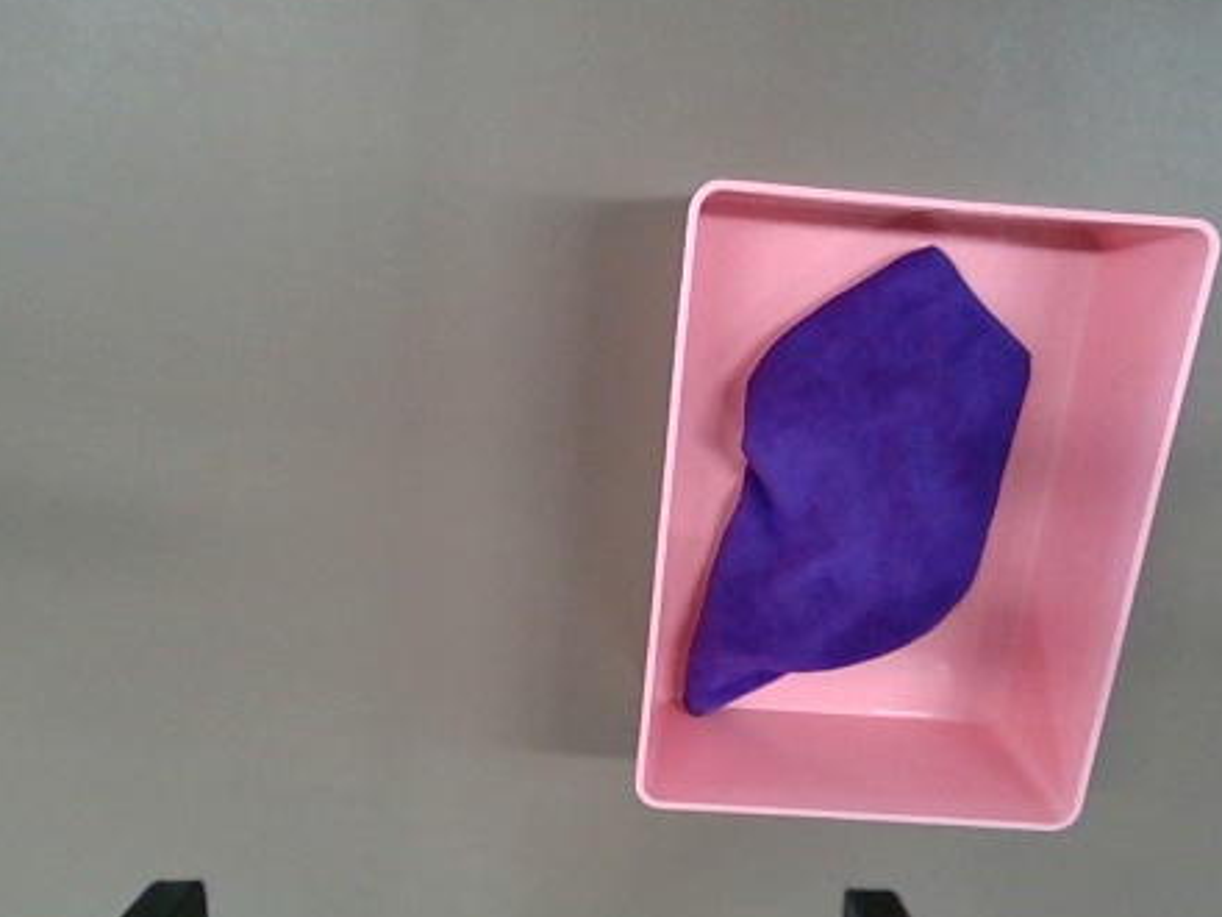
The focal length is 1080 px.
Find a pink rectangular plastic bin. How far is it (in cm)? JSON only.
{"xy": [973, 723], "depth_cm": 66.4}
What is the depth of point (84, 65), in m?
0.55
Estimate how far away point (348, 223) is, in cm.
57.2
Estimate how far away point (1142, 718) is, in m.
0.67
